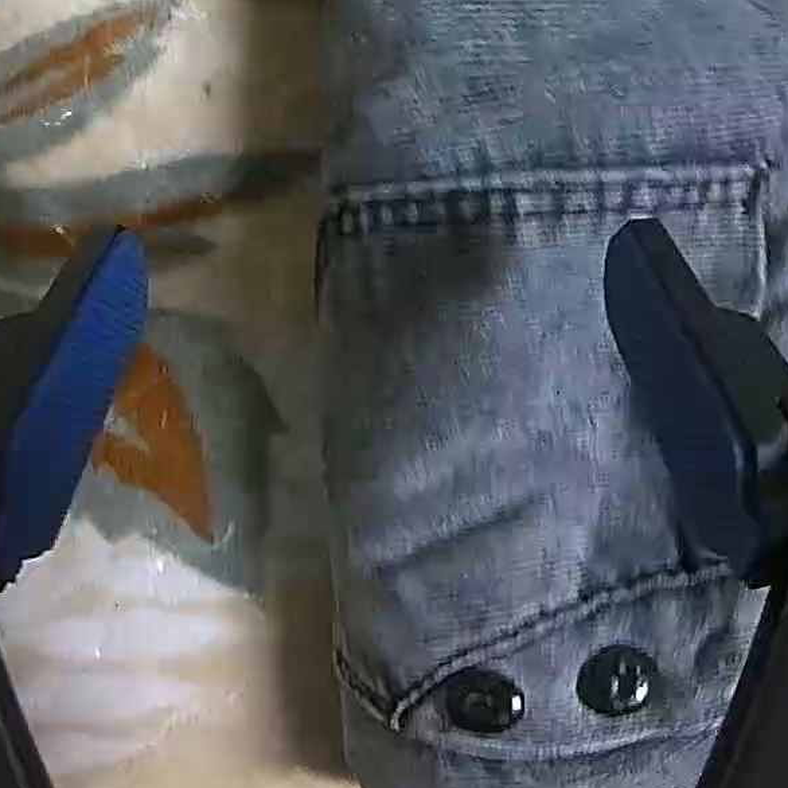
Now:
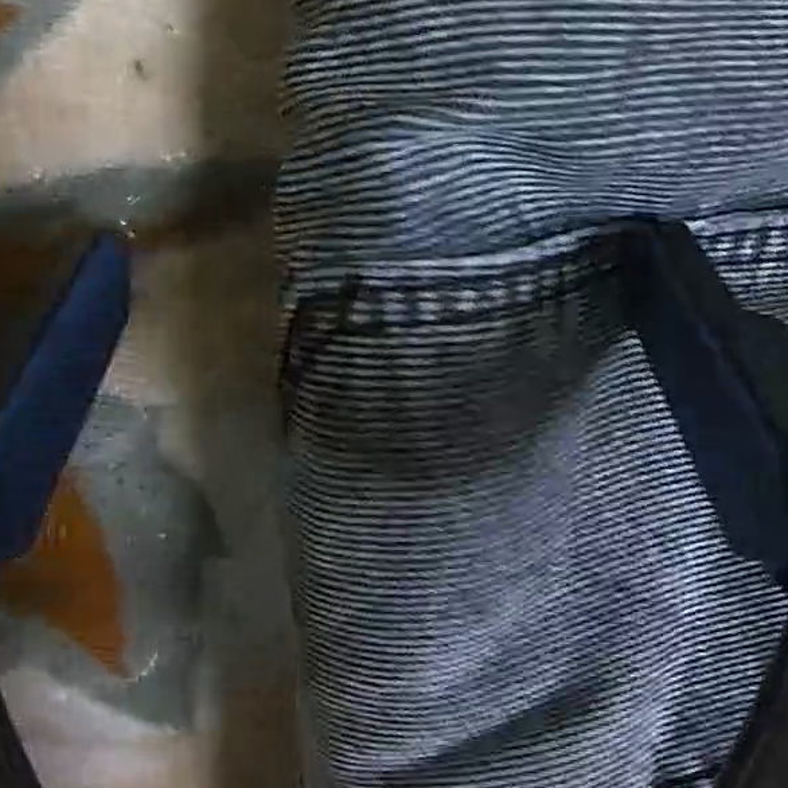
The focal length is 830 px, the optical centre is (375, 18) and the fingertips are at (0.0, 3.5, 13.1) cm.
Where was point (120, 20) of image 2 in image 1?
[192, 60]
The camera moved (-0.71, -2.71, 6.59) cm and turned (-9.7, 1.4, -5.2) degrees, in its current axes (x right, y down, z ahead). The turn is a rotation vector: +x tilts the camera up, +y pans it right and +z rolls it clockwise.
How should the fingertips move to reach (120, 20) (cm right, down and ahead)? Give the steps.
In image 1: (192, 60)
Lens distortion: small
With the camera's turn undone = (192, 60) rotated by (9.7, -1.4, 5.2) degrees = (172, -99)
Parallax in y = -99 - 20 = -119 px
Pixels from centre = -99 - 18 = -117 px
Depth = (focal length * move down - pixels from centre * move ahead) / parallax = (830 * (-2.71) - (-117) * 6.59) / (-119) = (-2249.3 - (-771.03)) / (-119) = -1478.27 / (-119) = 12.4 cm
Right of the camera = (x - centre x) * depth / focal length = (120 - 375) * 12.4 / 830 = -3.8 cm
Down from the camera = (y - centre y) * depth / focal length = (20 - 18) * 12.4 / 830 = 0.0 cm
From the fingertips = (right, down, depth) - fingertips = (-3.8, 0.0, 12.4) - (0.0, 3.5, 13.1) = (-3.8, -3.5, -0.7) cm
If I closed now, would that point be between the fingertips? no
